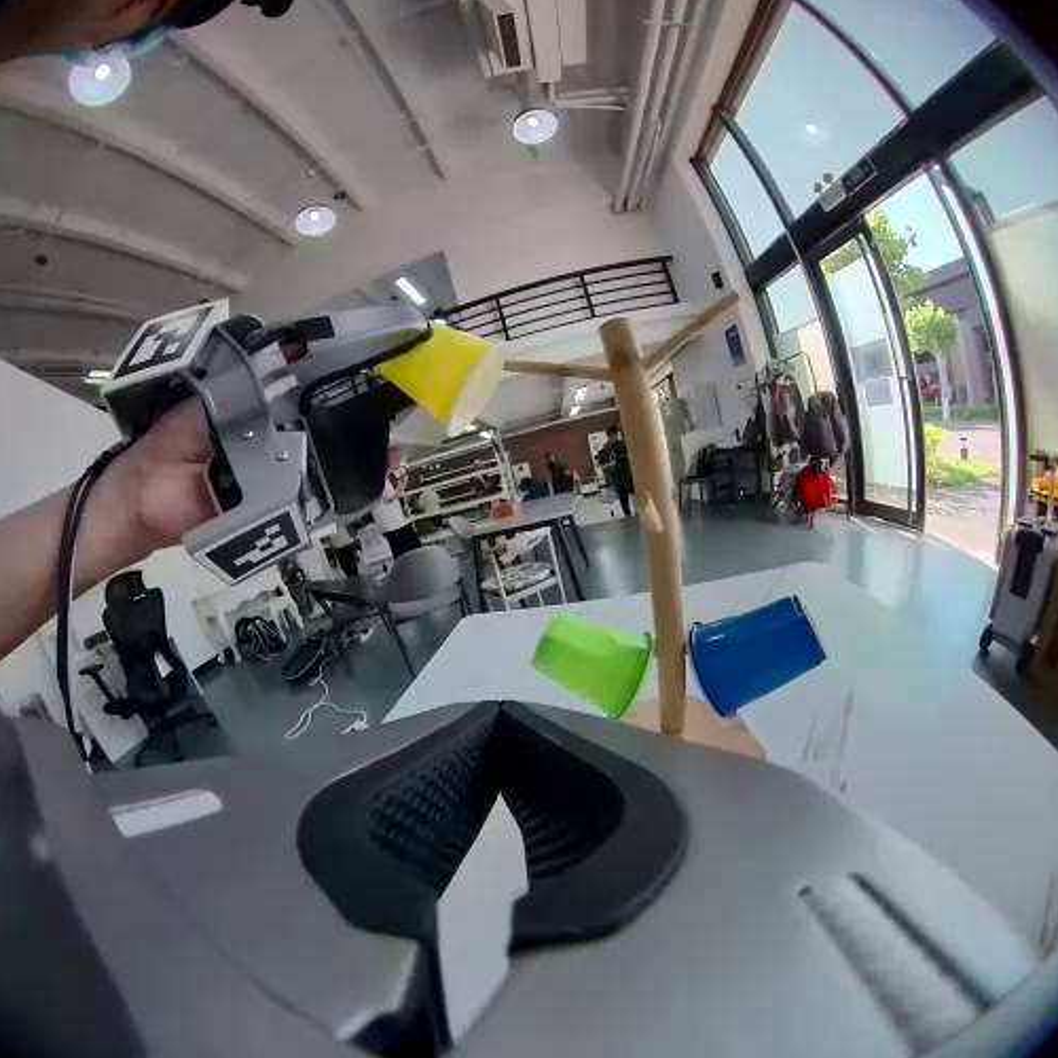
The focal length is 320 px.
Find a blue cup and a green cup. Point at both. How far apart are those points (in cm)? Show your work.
Blue cup: at (748, 654), depth ≈ 16.8 cm
Green cup: at (597, 663), depth ≈ 21.2 cm
Gap across the image ≈ 9.0 cm
Depth gap = 21.2 − 16.8 = 4.4 cm
Distance = √(gap across the image² + depth gap²) = √(9.0² + 4.4²) = 10.0 cm
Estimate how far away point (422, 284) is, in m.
4.888
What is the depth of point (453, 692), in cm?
43.3
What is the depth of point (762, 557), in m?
2.111
